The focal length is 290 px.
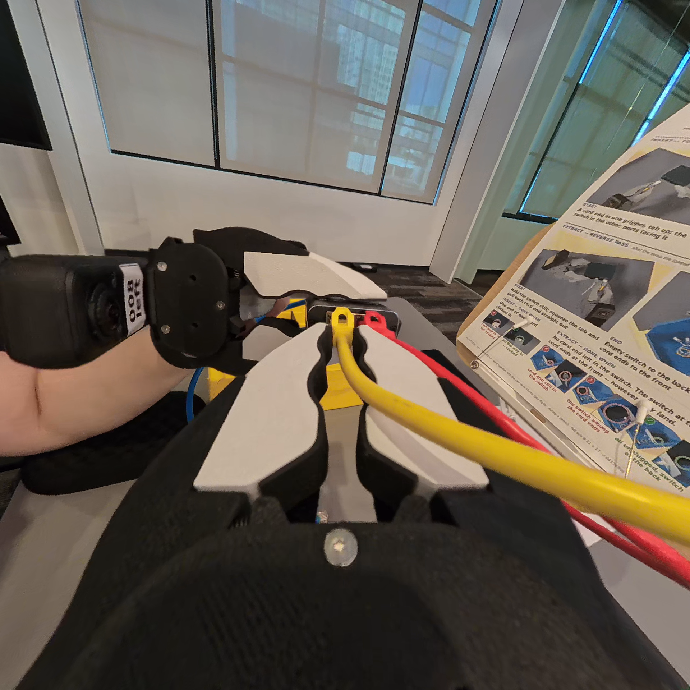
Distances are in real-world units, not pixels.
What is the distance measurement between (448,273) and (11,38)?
3418mm

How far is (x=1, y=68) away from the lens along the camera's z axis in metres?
0.811

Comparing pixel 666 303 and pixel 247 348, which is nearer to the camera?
pixel 247 348

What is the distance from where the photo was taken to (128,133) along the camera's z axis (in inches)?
81.78

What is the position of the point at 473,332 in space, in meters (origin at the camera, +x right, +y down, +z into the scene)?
(0.195, -0.019, 0.441)

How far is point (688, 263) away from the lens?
0.919ft

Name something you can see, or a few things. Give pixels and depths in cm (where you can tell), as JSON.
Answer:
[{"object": "yellow cord", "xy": [429, 418]}, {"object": "yellow block", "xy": [339, 388], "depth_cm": 44.7}, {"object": "red cord", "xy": [440, 367]}, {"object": "blue cord", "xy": [191, 392]}, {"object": "printed instruction board", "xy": [582, 336], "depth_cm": 33.4}, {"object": "grey counter", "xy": [422, 321], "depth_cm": 81.4}]

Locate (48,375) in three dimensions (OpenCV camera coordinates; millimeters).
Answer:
(-300, 31, 293)

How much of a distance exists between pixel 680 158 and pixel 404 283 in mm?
2918

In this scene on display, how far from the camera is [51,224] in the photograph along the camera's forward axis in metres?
2.013

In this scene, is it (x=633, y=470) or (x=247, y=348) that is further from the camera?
(x=633, y=470)

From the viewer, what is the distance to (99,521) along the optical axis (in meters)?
0.299

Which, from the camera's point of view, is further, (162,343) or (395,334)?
(162,343)

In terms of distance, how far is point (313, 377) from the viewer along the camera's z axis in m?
0.098

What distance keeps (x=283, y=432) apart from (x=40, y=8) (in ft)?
9.822

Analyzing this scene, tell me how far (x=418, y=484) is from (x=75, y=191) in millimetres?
2814

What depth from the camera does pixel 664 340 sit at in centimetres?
28.0

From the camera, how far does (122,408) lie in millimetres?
318
